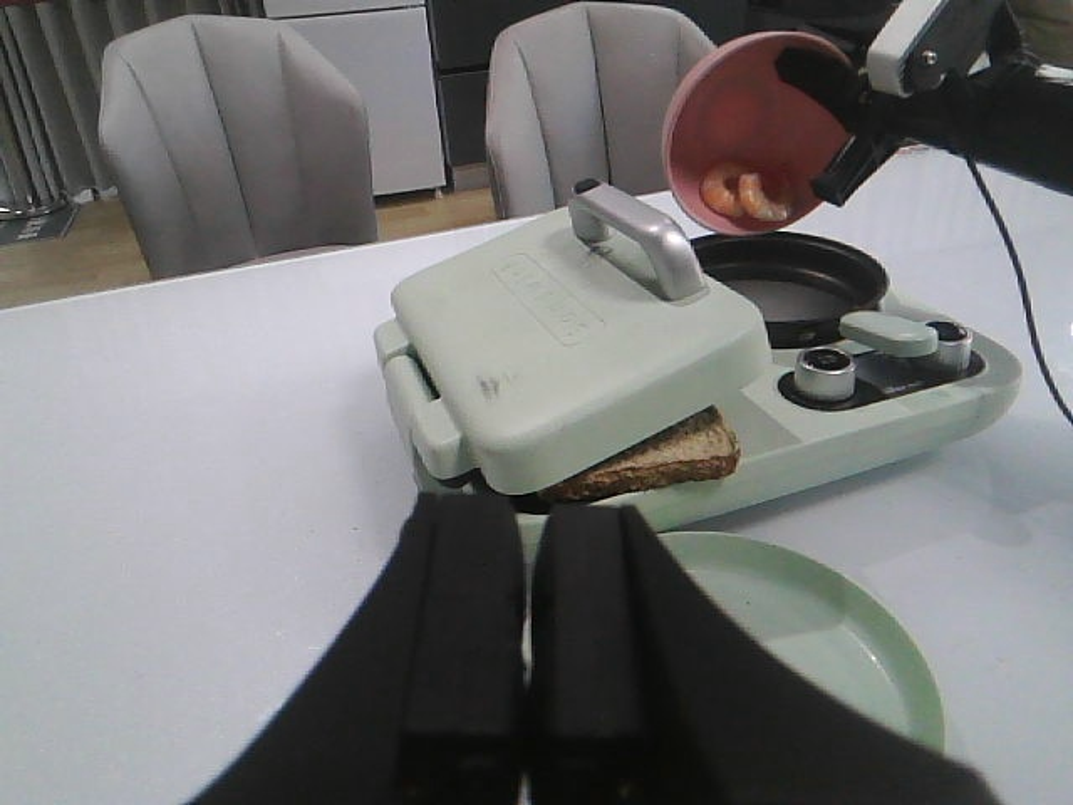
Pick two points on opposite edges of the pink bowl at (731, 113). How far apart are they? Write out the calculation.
Physical span ≈ 12.2 cm
Opposite edges: (750, 231), (760, 34)
Span in the image = √((760 − 750)² + (231 − 34)²) = 197 px
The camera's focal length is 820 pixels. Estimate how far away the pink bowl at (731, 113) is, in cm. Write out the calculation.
Depth = focal length × physical span / span in the image = 820 × 12.2 / 197 = 50.8 cm
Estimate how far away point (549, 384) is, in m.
0.42
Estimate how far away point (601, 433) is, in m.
0.40
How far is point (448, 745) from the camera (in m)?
0.07
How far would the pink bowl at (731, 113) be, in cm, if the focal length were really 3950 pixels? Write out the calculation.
Depth = focal length × physical span / span in the image = 3950 × 12.2 / 197 = 244.6 cm
